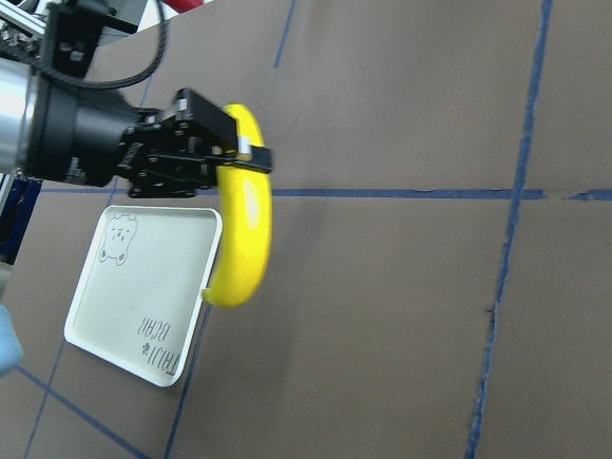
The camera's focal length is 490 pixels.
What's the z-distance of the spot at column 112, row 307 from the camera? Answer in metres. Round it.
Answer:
0.86
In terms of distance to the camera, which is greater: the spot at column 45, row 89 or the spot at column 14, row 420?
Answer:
spot at column 14, row 420
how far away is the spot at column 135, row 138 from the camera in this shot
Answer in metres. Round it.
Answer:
0.35
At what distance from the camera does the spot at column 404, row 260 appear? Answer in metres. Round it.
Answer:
0.52
